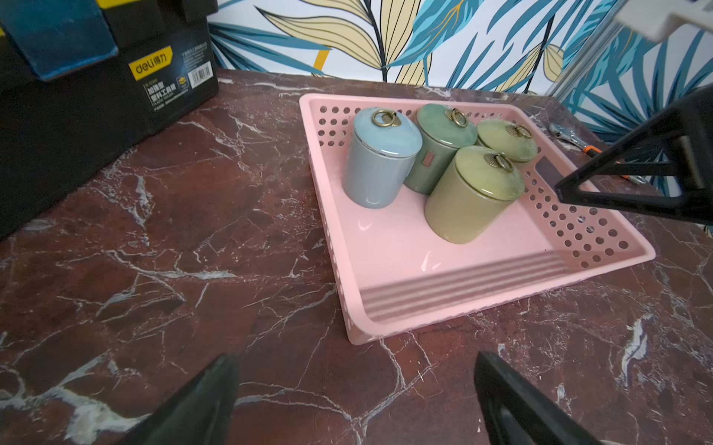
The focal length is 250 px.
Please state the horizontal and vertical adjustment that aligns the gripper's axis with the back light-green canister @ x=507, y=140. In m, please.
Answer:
0.187 meters right, then 0.033 meters up
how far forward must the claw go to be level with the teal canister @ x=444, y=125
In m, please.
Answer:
around 0.252 meters
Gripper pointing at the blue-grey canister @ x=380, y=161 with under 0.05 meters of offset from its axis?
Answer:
yes
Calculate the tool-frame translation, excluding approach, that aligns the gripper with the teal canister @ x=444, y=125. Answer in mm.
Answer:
106 millimeters right, then 49 millimeters up
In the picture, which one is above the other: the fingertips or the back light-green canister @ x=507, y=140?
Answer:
the back light-green canister @ x=507, y=140
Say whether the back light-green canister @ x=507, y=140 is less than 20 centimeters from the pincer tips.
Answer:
no
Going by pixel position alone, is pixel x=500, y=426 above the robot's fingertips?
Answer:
no
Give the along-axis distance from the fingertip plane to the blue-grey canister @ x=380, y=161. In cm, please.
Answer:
around 19.8 centimeters
